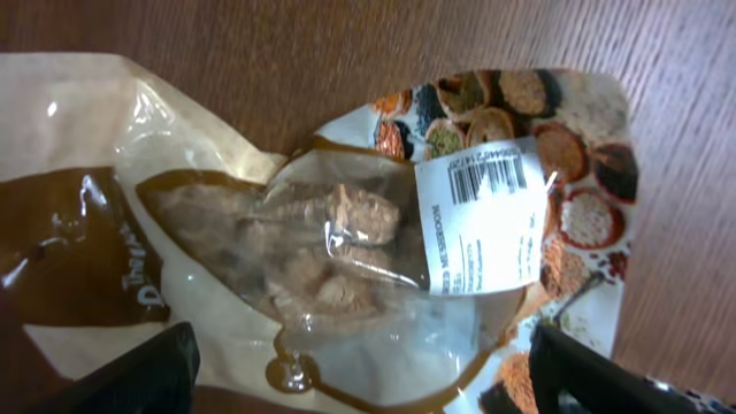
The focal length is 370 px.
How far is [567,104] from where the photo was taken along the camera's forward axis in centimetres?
9.9

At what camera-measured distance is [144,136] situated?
0.416 ft

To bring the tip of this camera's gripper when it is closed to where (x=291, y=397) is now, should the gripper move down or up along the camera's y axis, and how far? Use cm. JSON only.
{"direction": "down", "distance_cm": 5.3}

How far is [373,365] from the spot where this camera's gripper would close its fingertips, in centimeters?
6.4

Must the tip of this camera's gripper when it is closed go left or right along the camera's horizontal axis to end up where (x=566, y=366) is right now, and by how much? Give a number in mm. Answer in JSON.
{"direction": "right", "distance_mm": 43}

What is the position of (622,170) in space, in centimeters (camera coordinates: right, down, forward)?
(7.2, -1.0, 10.3)

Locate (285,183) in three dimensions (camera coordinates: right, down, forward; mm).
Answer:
(-28, -8, 134)

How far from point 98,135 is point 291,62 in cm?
7.8

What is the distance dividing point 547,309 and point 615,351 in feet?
0.201

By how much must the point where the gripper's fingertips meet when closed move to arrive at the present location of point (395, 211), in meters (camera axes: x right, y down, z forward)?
(0.010, -0.033, 0.030)

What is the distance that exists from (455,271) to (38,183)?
0.474 ft

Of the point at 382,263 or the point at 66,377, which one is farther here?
the point at 66,377

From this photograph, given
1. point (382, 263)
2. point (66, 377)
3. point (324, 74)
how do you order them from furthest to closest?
point (66, 377) → point (324, 74) → point (382, 263)

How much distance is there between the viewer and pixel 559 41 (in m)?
0.150

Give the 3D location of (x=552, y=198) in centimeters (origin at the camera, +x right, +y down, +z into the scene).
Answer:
(6.0, -0.2, 11.9)

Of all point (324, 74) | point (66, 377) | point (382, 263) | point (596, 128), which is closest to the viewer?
point (596, 128)

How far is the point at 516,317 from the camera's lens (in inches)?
5.32

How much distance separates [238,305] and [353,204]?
0.061m

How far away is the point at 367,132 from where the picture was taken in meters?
0.132

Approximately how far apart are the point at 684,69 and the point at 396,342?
15.8 centimetres

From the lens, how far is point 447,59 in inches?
6.07

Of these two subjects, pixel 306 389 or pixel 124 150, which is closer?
pixel 124 150

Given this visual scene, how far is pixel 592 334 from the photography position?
13.0cm

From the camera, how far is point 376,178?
128 millimetres

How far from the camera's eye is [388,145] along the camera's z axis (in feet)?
0.428

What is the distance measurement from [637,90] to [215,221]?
0.173 metres
